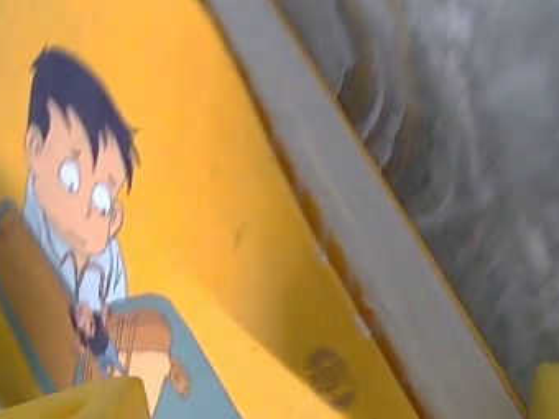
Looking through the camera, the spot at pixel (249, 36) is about 0.099 m away.
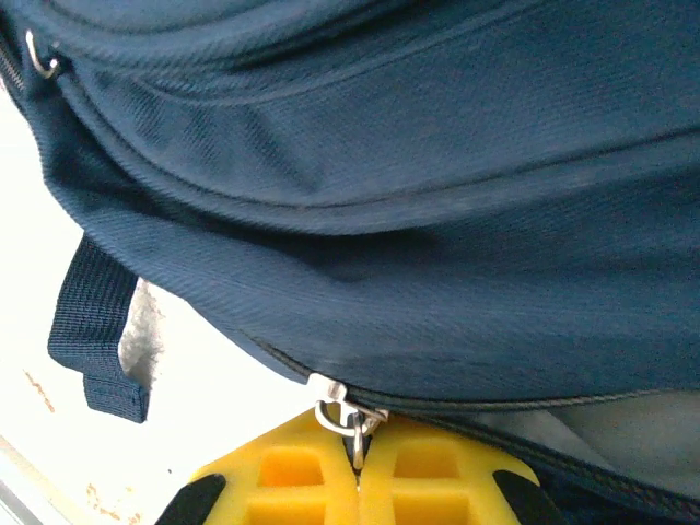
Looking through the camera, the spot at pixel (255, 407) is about 0.157 m away.
